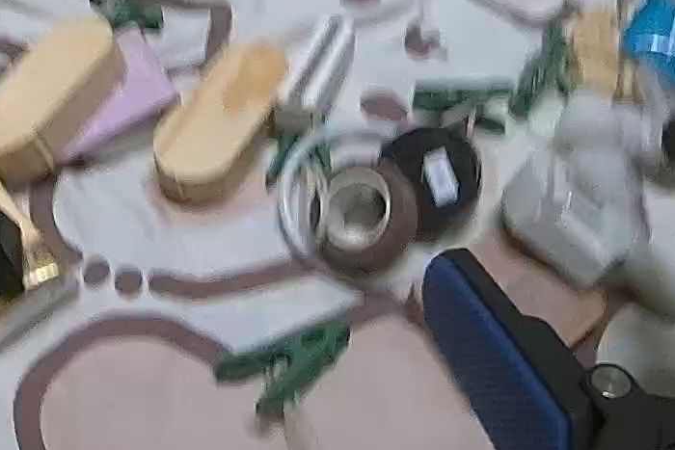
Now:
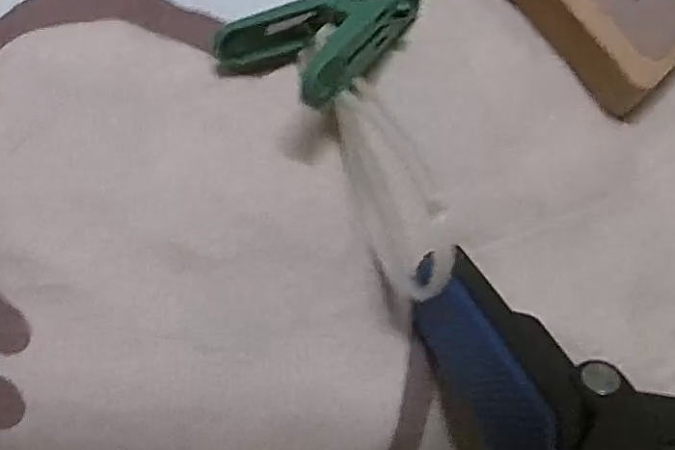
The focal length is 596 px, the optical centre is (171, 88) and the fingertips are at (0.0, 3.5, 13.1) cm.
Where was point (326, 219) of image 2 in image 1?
out of view
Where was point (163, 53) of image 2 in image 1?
[185, 364]
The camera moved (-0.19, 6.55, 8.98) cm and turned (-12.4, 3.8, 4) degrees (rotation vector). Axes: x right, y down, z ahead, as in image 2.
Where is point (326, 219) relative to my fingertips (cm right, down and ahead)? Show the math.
Match in image 1: out of view, so can't triangulate
Depth ≈ 11.4 cm
Right of the camera ≈ 3.1 cm
Down from the camera ≈ 2.6 cm
Offset = (right, down, depth) − fingertips = (3.1, 2.6, 11.4) − (0.0, 3.5, 13.1) = (3.1, -0.9, -1.7) cm
Between the fingers? maybe
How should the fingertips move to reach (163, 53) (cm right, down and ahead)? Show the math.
Match in image 1: (185, 364)
Lens distortion: too large to triangulate
Depth ≈ 13.7 cm
Right of the camera = (x − centre x) × depth ÷ focal length = (163 − 171) × 13.7 ÷ 596 = -0.2 cm
Down from the camera = (y − centre y) × depth ÷ focal length = (53 − 88) × 13.7 ÷ 596 = -0.8 cm
Offset = (right, down, depth) − fingertips = (-0.2, -0.8, 13.7) − (0.0, 3.5, 13.1) = (-0.2, -4.3, 0.6) cm
Between the fingers? no
